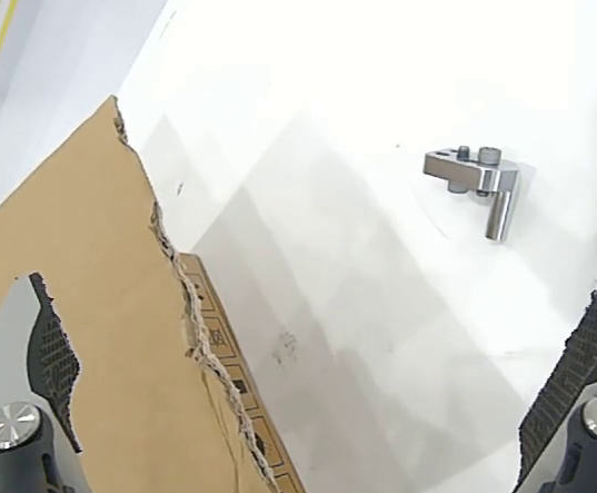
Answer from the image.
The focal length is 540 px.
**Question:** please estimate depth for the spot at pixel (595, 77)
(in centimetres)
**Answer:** Somewhere near 22.2 centimetres.

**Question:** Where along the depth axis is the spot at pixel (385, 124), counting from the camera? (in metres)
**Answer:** I'd estimate 0.301 metres.

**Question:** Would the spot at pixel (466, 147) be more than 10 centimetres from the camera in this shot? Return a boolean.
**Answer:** true

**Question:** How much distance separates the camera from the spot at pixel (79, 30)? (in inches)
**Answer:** 81.4 inches from the camera.

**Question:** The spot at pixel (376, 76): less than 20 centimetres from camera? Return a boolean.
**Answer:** false

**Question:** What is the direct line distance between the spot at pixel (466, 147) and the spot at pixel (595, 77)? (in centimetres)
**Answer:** That's roughly 6.4 centimetres.

